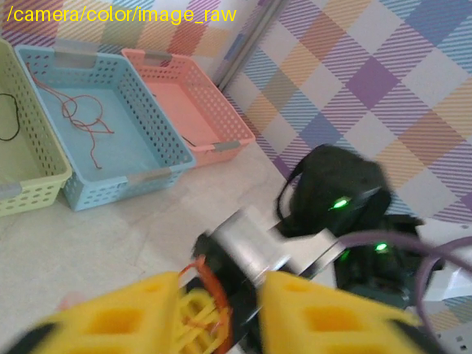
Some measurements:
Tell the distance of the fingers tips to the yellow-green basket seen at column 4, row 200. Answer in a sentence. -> The yellow-green basket seen at column 4, row 200 is 39.3 centimetres away.
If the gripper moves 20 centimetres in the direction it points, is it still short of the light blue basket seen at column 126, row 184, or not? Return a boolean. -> True
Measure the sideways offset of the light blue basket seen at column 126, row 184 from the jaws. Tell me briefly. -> Roughly 13.3 centimetres to the left.
